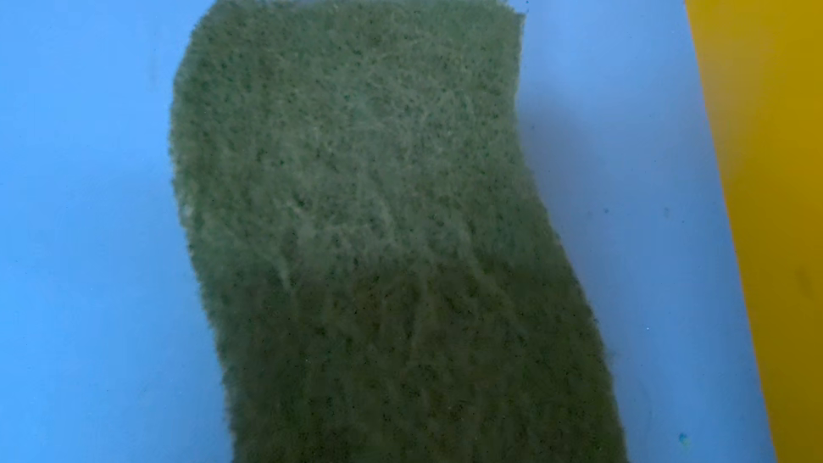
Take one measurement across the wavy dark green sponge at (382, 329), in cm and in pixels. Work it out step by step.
Actual span ≈ 6.5 cm
Edge pixels: (216, 341), (594, 314)
Apparent span = sqrt((594 - 216)^2 + (341 - 314)^2) = 379 px
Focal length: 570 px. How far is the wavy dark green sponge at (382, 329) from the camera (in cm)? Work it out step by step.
Depth = focal length * actual span / apparent span = 570 * 6.5 / 379 = 9.8 cm
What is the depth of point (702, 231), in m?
0.138
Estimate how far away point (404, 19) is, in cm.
12.0
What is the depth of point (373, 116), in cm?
11.1
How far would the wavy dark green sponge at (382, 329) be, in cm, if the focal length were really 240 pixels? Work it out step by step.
Depth = focal length * actual span / apparent span = 240 * 6.5 / 379 = 4.1 cm
